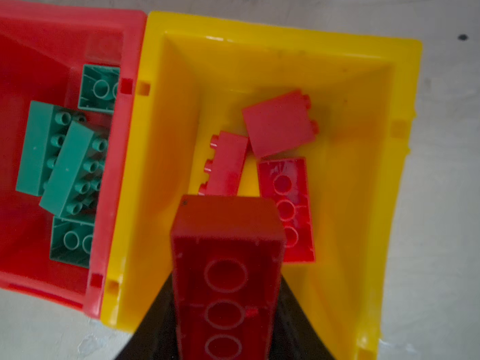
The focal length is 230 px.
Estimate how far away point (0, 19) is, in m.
0.123
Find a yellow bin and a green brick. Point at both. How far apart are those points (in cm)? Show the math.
Yellow bin: at (213, 65), depth ≈ 13.1 cm
Green brick: at (50, 118), depth ≈ 16.5 cm
Offset in the image plane ≈ 12.1 cm
Depth offset = 16.5 − 13.1 = 3.4 cm
Distance = √(offset in the image plane² + depth offset²) = √(12.1² + 3.4²) = 12.6 cm
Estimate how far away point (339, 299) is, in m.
0.110
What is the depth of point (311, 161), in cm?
16.5
